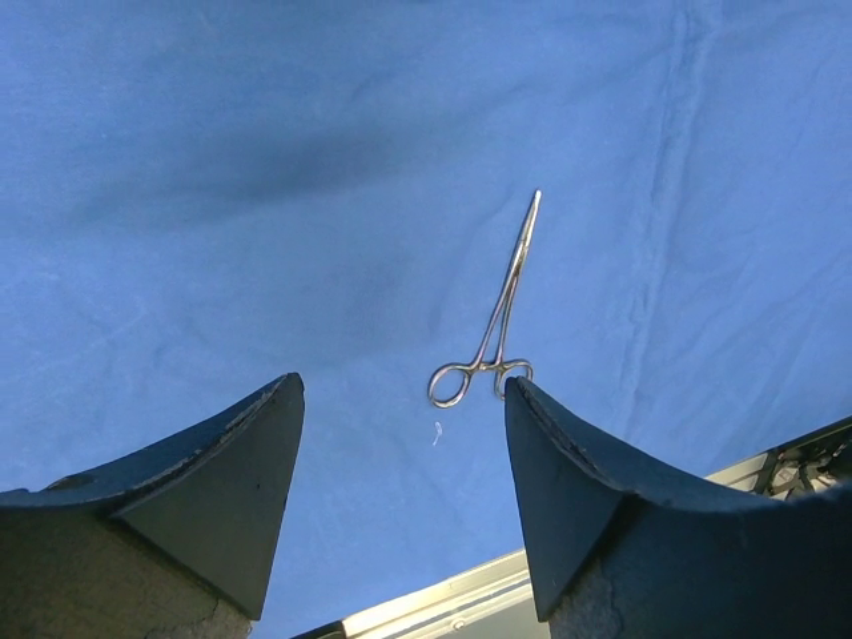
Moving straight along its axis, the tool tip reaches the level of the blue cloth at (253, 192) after 85 mm.
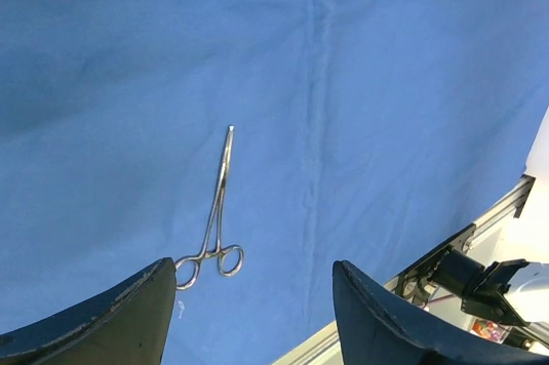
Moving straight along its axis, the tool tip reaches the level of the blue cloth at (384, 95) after 230 mm.
